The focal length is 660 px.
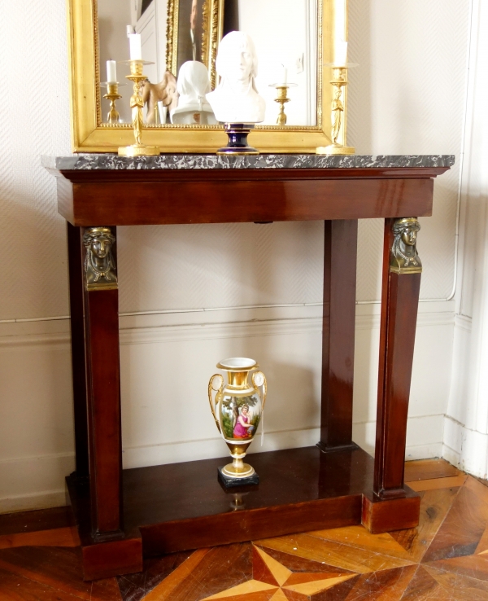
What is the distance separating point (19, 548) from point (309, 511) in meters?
0.81

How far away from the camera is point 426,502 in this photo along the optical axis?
206 cm

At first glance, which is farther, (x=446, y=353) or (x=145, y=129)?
(x=446, y=353)

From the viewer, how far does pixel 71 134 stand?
6.07 ft

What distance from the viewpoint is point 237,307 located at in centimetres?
212

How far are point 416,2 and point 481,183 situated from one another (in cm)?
63

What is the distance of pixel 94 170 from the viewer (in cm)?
141

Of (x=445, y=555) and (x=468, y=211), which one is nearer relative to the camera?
(x=445, y=555)

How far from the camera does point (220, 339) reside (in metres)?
2.12

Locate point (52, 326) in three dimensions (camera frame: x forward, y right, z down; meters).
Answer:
(1.97, -0.58, 0.08)

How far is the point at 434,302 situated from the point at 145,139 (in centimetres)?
117

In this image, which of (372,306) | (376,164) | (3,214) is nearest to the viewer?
(376,164)

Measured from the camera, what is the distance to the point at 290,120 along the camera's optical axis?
200 cm

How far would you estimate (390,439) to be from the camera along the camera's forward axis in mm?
1826

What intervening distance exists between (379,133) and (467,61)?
0.40 meters

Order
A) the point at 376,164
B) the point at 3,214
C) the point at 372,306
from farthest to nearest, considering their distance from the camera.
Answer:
the point at 372,306 → the point at 3,214 → the point at 376,164

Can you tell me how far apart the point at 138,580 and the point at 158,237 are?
38.2 inches

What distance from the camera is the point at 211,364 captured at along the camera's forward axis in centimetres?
213

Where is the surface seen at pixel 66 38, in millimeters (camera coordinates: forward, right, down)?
(1835, -498, -732)

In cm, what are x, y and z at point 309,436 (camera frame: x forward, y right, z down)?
(226, 23, 47)

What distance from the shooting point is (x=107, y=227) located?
1495 millimetres

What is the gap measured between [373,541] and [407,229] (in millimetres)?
872
